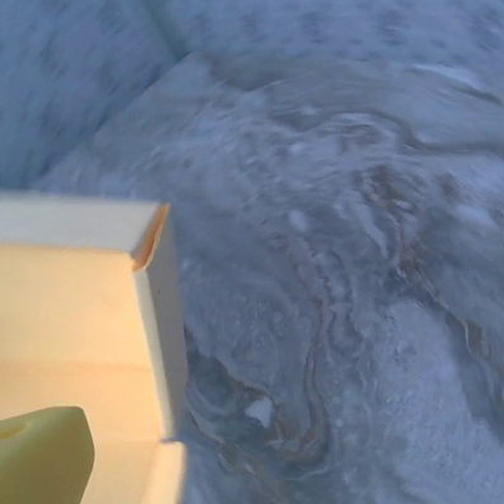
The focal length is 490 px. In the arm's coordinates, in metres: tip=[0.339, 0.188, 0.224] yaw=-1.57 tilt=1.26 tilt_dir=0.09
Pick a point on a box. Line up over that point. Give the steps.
Box: at (59, 302)
Spot straight below the gripper: below the picture
Gap right in the picture ≈ -0.122 m
Gap up in the picture ≈ 0.083 m
Picture right, in the arm's axes = (cos(yaw), sin(yaw)) = (cos(-1.57), sin(-1.57)) = (0.001, -1.000)
Picture up, in the arm's axes = (-sin(yaw), cos(yaw)) = (1.000, 0.001)
Move = gap right × picture right + gap up × picture up = -0.122 × (0.001, -1.000) + 0.083 × (1.000, 0.001) = (0.083, 0.122) m
New position = tip + move = (0.339, 0.188) + (0.083, 0.122) = (0.422, 0.310) m
Distance to move = √(0.083² + 0.122²) = 0.148 m
Lined up before moving (within 0.02 m)? 0.148 ≥ 0.02, so no
